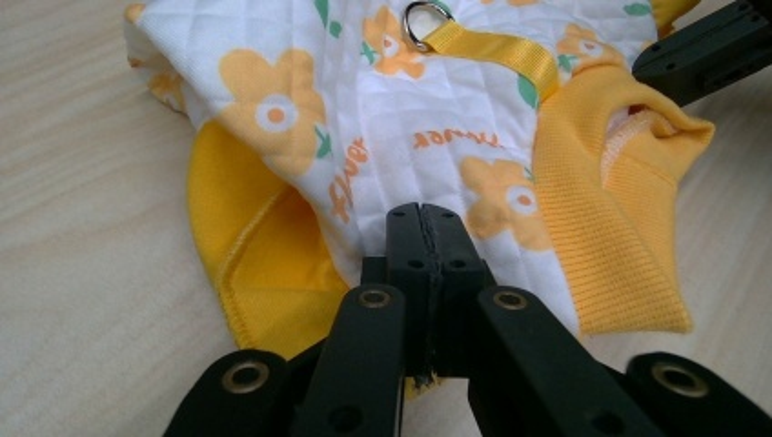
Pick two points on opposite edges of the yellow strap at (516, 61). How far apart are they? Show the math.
Real size ≈ 4.7 cm
Edges: (441, 27), (558, 81)
Size in pixels = √((558 - 441)² + (81 - 27)²) = 129 px
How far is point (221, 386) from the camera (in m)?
0.055
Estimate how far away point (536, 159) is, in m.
0.106
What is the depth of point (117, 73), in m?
0.136
